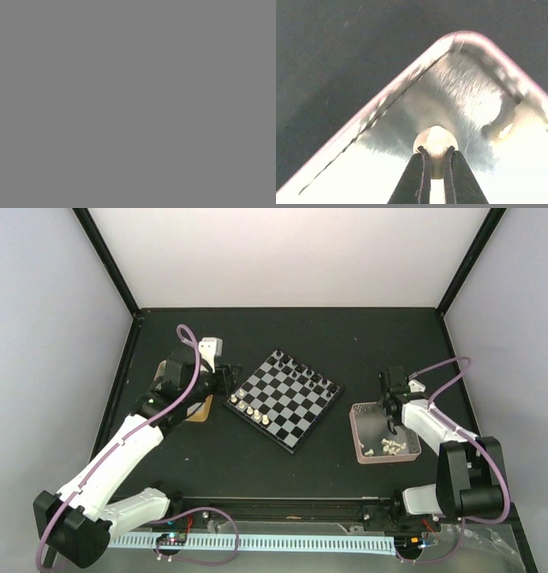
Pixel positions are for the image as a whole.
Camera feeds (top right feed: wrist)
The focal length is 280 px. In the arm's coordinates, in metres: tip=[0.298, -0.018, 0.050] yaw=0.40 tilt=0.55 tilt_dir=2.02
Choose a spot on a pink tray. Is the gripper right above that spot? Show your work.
Pink tray: pixel (474, 51)
Going straight down, the gripper lands at: (438, 146)
Offset right in the image ≈ 0.018 m
Offset up in the image ≈ 0.046 m
Image right, in the arm's axes = (cos(yaw), sin(yaw)) = (cos(0.40), sin(0.40)) = (0.921, 0.389)
Image up, in the arm's axes = (-sin(yaw), cos(yaw)) = (-0.389, 0.921)
Move = offset right * image right + offset up * image up = 0.018 * (0.921, 0.389) + 0.046 * (-0.389, 0.921) = (-0.001, 0.049) m
Target = tip + move = (0.298, -0.018) + (-0.001, 0.049) = (0.297, 0.031) m
Distance to move = sqrt((-0.001)^2 + 0.049^2) = 0.049 m
Lined up (within 0.02 m)? 0.049 >= 0.02, so no
